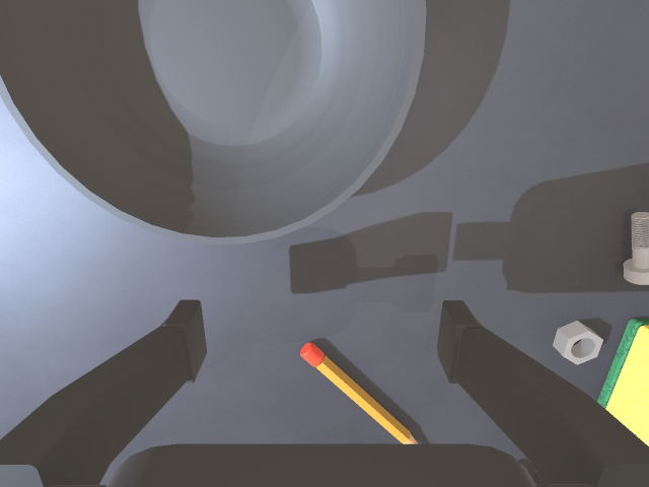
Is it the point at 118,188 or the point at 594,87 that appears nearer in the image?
the point at 118,188

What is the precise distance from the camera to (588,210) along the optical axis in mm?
192

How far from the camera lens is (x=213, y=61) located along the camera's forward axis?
0.16 metres

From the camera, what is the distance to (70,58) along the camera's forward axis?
14.4 centimetres

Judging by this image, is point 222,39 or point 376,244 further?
point 376,244

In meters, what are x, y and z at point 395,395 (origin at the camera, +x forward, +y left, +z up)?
(0.232, -0.042, -0.090)

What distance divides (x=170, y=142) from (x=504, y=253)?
16.7 cm

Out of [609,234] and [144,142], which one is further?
[609,234]

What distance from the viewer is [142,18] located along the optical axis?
0.15 metres

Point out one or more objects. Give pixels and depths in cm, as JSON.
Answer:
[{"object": "nut", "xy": [581, 347], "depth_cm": 21.8}, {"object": "bolt", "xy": [639, 251], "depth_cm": 19.0}, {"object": "pencil", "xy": [355, 393], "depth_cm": 21.9}, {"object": "bowl", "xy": [212, 105], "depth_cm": 16.5}]

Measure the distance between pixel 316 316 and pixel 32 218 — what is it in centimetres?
14.5

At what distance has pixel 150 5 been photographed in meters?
0.15

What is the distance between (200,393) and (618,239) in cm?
23.9

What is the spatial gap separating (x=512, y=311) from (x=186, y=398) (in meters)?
0.19

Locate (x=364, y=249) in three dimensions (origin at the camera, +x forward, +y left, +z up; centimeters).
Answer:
(19.6, -2.0, -0.3)

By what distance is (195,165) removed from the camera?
0.546 feet

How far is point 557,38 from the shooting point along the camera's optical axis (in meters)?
0.16

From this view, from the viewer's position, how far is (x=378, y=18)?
13.9cm
